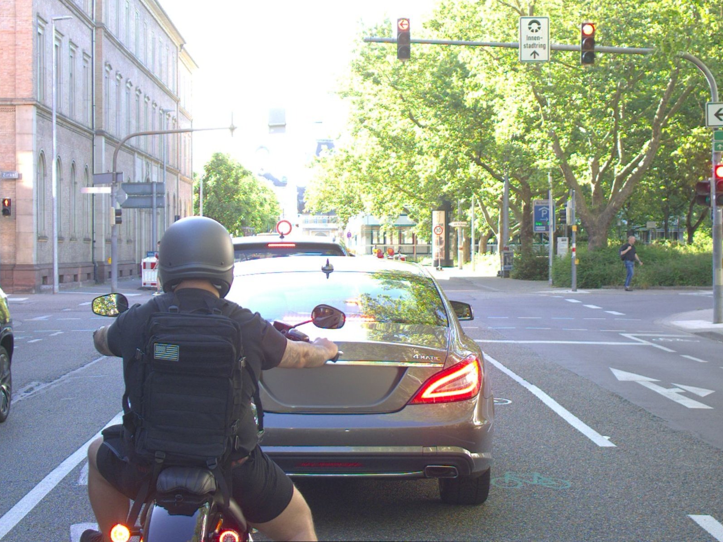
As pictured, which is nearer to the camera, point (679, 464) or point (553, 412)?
point (679, 464)

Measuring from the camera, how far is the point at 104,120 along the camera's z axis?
196 feet

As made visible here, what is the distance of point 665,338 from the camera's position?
2640 centimetres

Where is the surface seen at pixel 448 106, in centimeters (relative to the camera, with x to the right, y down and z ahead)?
(397, -749, 7118)

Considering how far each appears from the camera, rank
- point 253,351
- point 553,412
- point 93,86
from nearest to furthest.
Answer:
point 253,351, point 553,412, point 93,86

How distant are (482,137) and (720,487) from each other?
2483 inches

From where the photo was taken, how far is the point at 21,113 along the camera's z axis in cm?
4814

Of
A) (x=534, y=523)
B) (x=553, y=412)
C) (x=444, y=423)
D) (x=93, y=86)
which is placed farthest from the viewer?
(x=93, y=86)

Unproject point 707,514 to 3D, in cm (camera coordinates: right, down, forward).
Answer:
(200, 139, 896)

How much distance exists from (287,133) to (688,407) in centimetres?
3775

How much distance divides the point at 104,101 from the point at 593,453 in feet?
165

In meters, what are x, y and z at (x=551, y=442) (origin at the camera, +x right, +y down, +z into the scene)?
(1.46, 1.31, 11.95)

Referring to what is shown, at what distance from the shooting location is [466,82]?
6988cm

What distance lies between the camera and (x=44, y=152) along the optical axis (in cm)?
4814

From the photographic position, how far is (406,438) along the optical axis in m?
7.86

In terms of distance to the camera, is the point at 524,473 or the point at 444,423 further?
the point at 524,473

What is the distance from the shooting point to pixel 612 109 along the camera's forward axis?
169ft

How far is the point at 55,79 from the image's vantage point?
50543 millimetres

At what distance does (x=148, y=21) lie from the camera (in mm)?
70943

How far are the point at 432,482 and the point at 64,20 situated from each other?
45328 mm

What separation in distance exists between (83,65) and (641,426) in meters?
44.3

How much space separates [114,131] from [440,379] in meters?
53.8

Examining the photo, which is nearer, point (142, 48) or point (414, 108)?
point (142, 48)
